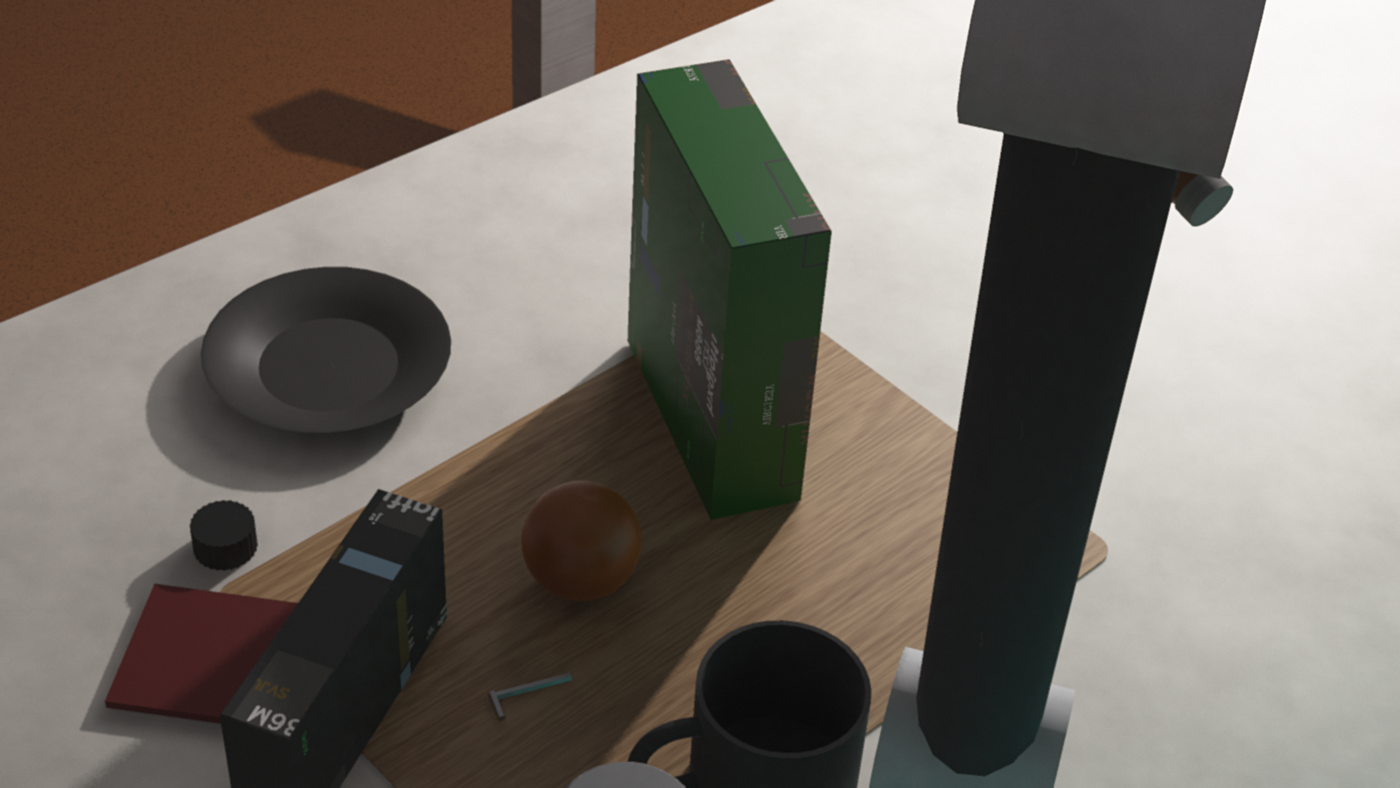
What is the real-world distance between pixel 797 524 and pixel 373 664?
28.1cm

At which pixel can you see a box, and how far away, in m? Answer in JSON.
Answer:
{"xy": [341, 652], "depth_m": 1.095}

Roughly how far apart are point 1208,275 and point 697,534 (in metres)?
0.425

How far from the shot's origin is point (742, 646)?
44.78 inches

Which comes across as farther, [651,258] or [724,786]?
[651,258]

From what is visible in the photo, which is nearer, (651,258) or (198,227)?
(651,258)

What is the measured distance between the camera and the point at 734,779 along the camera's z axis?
1094 millimetres

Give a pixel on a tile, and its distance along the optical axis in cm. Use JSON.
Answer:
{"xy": [193, 651], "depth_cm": 119.6}

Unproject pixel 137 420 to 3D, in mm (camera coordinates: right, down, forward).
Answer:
(-338, 16, 1332)

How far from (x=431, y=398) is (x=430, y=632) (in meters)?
0.197

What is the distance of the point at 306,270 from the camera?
1411mm

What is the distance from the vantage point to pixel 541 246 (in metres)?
1.470

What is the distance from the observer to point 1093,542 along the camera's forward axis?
129.6 centimetres

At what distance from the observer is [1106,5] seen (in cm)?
62.5

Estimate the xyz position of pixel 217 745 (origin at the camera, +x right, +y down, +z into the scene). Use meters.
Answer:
(-0.252, 0.184, 1.160)

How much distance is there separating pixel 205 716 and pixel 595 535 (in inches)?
8.90

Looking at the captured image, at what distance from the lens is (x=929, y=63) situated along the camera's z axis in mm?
1646

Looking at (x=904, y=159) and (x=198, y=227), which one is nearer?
(x=904, y=159)

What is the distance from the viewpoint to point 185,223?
2718 millimetres
